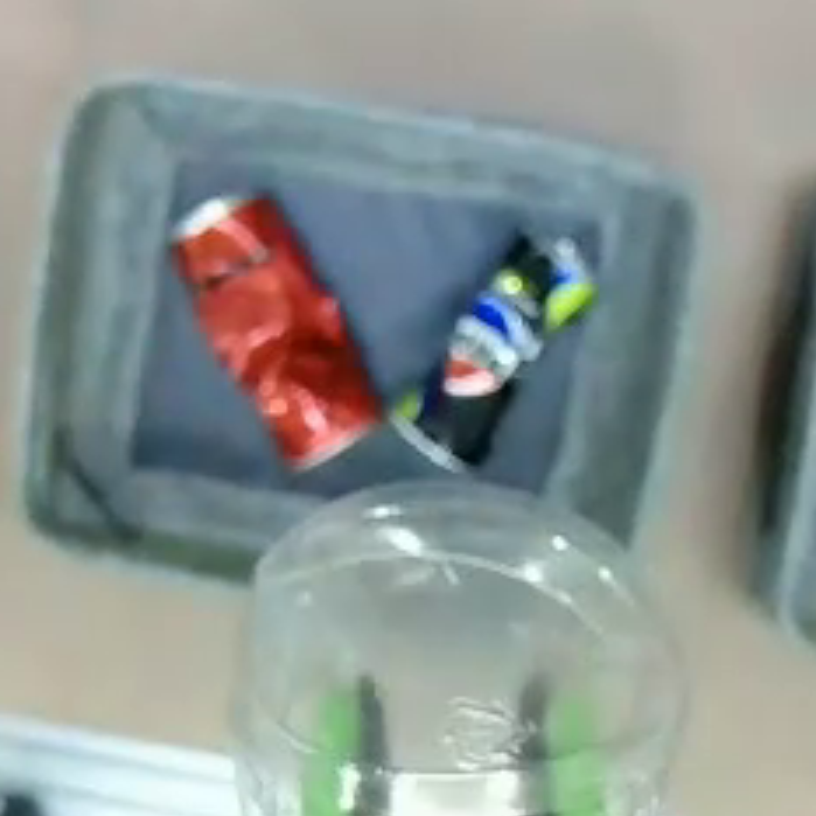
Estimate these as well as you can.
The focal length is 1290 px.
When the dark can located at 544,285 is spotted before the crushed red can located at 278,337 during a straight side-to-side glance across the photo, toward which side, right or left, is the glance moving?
left
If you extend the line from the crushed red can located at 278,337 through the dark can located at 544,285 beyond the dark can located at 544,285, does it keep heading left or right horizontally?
right
